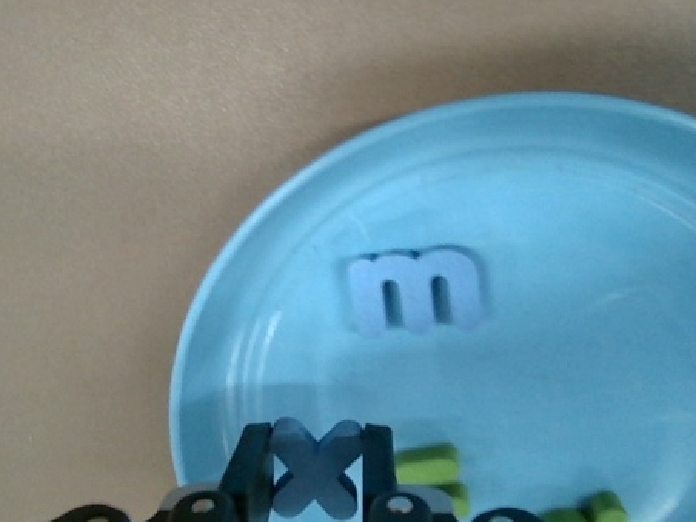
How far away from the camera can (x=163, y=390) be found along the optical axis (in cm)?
20.3

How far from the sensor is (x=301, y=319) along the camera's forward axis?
183 mm

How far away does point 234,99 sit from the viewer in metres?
0.173

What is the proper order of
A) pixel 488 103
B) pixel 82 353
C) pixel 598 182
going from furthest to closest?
pixel 82 353 → pixel 598 182 → pixel 488 103

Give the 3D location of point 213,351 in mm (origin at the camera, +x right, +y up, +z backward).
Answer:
(-40, -27, -177)

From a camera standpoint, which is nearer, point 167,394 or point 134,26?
point 134,26

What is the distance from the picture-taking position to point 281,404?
0.626ft

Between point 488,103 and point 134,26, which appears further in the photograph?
point 134,26

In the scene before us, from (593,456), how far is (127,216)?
0.535 ft

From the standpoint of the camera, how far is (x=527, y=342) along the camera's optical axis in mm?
177

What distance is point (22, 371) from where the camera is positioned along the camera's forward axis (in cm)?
20.8

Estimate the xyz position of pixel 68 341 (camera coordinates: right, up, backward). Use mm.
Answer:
(-95, -27, -202)

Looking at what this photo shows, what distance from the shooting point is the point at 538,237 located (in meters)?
0.168

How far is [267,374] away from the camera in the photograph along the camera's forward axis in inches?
7.42

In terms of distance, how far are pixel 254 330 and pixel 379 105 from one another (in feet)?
0.251

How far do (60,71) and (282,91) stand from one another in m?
0.068

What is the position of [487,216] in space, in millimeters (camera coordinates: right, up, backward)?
(39, 13, -167)

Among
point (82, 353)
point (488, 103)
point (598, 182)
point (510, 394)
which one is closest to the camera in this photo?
point (488, 103)

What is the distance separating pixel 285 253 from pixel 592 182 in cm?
8.7

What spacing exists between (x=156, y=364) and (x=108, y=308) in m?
0.024

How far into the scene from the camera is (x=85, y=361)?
0.203 meters

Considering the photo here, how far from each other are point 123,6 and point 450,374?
0.144m
